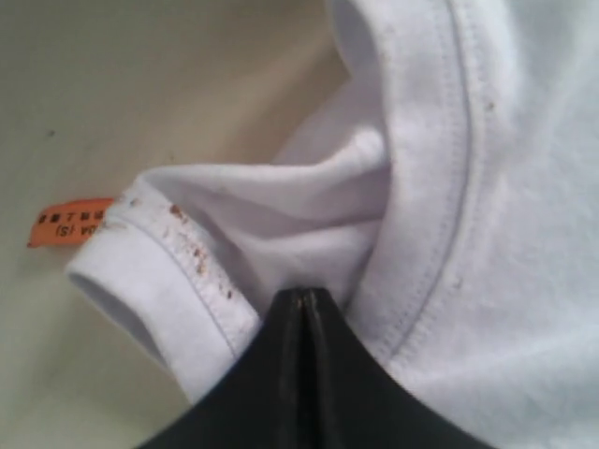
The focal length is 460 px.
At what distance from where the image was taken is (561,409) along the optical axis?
12.3 cm

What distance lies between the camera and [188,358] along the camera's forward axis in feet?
0.396

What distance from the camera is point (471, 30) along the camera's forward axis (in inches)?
5.03

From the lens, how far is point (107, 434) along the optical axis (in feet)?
0.441

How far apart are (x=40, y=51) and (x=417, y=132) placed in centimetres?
12.8

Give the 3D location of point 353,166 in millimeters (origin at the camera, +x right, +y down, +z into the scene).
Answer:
(16, -11, 129)

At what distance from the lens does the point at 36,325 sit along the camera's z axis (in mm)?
144

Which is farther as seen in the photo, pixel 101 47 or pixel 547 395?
pixel 101 47

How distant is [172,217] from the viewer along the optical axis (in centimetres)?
12.9

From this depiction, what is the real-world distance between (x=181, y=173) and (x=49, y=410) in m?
0.082

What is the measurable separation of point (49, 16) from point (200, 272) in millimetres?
106

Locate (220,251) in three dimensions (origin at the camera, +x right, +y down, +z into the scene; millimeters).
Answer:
(-22, 13, 132)

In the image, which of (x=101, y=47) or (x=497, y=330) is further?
(x=101, y=47)

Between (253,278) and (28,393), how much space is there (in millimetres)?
79

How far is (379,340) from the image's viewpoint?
122 millimetres

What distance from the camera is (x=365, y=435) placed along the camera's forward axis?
6.0 centimetres

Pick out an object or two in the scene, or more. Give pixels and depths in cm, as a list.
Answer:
- ribbed collar (159, 280): 12.4 cm
- orange neck tag (71, 219): 14.7 cm

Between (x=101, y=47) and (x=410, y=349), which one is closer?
(x=410, y=349)
